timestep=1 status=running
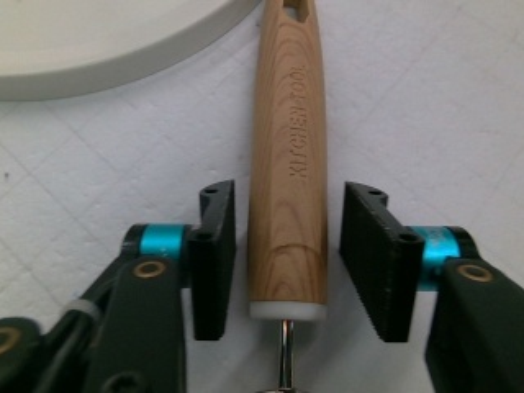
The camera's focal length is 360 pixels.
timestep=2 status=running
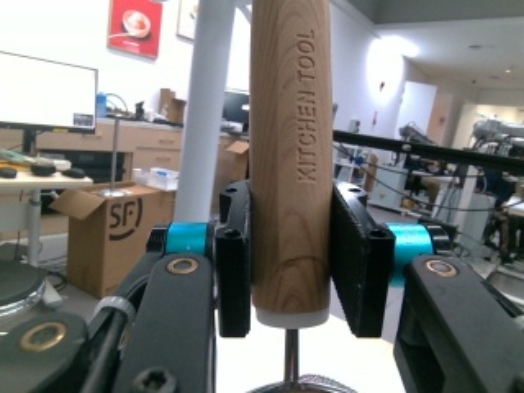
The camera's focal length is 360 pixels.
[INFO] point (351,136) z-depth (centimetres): 120.6
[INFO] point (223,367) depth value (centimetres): 51.7
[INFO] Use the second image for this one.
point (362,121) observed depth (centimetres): 553.2
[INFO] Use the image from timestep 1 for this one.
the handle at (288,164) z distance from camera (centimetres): 8.8
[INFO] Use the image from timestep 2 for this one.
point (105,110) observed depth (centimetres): 270.4
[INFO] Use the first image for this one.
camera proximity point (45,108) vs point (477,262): point (477,262)
